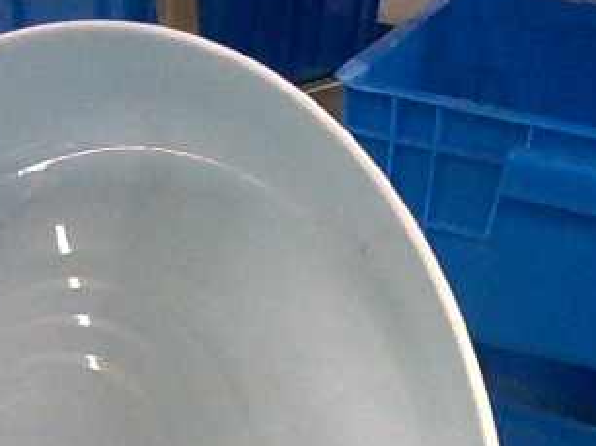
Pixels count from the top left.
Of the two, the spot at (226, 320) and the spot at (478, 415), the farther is the spot at (226, 320).
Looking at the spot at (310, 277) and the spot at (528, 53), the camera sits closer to the spot at (310, 277).
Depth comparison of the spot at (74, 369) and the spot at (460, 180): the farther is the spot at (460, 180).
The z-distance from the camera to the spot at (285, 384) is 4.8 inches.
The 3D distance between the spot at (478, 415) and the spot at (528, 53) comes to 31.7 inches.
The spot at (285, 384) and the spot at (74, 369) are 1.7 inches apart.
